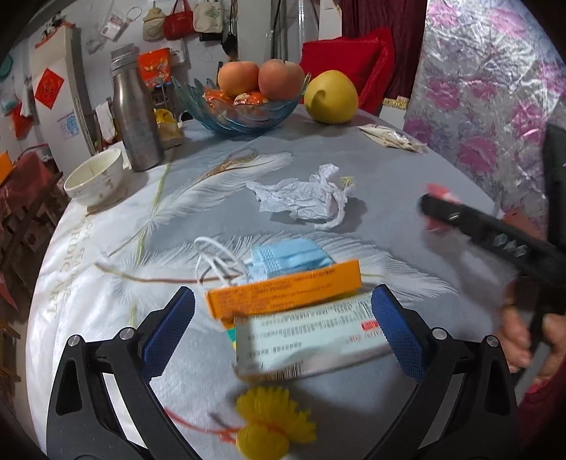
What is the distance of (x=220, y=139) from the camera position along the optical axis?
394mm

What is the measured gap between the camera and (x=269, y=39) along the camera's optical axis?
149.6 cm

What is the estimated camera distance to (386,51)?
0.548m

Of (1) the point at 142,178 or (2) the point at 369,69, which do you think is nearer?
(1) the point at 142,178

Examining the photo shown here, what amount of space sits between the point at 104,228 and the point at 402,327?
33.0cm

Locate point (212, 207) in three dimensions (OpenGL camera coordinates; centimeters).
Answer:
(-8.3, 2.2, -24.4)

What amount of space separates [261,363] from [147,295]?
126 millimetres

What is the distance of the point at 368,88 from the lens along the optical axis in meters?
0.677

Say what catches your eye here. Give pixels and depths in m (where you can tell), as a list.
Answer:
- white bowl [95,177]
- blue face mask [286,258]: 0.163 m
- flat packet [390,138]: 0.386 m
- blue glass fruit bowl [244,106]
- steel bottle [136,113]: 0.260 m
- yellow pomelo [330,97]: 0.396 m

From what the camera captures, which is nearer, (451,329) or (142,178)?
(451,329)

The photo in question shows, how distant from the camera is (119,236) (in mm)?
211

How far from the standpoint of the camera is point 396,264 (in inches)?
7.55

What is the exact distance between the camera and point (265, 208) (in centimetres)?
22.8

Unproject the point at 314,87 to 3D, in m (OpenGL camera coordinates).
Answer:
(0.067, 0.302, -0.402)

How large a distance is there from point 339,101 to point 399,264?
0.368 metres

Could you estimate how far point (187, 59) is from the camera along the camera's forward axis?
148.3 centimetres

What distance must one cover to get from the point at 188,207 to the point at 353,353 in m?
0.227

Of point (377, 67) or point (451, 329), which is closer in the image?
point (451, 329)
